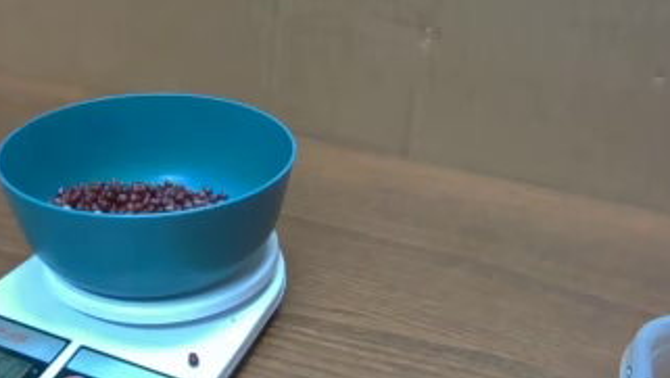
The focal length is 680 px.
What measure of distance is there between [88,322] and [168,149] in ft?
0.469

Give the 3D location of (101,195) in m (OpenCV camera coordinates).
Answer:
(-0.147, 0.004, 0.416)

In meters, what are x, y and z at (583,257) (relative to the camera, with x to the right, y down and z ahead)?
(0.182, 0.050, 0.514)

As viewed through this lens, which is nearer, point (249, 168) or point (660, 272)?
point (249, 168)

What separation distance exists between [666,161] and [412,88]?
220 millimetres

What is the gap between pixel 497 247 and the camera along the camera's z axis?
0.516 meters

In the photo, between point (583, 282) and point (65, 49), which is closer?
point (583, 282)

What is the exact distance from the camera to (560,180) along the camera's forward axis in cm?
61.2

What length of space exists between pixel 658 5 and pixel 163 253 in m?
0.428

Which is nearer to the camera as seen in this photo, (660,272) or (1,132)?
(660,272)

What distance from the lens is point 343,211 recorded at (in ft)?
1.794

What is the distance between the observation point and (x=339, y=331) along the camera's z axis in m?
0.412

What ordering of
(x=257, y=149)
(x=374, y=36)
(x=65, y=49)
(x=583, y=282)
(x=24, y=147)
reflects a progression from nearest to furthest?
(x=24, y=147) < (x=257, y=149) < (x=583, y=282) < (x=374, y=36) < (x=65, y=49)

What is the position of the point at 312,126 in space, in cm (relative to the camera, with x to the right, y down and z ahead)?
(-2.4, -6.3, 67.8)

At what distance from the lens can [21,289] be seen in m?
0.379

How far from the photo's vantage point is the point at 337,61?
0.643 metres

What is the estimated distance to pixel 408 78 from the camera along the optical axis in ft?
2.052

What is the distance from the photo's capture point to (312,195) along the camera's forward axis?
22.40 inches

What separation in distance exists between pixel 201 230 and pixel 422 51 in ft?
1.151

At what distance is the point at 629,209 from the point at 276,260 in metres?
0.336

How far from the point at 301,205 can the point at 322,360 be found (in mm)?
182

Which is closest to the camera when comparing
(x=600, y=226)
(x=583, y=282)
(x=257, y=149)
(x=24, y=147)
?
(x=24, y=147)

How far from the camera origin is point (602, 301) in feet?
1.519
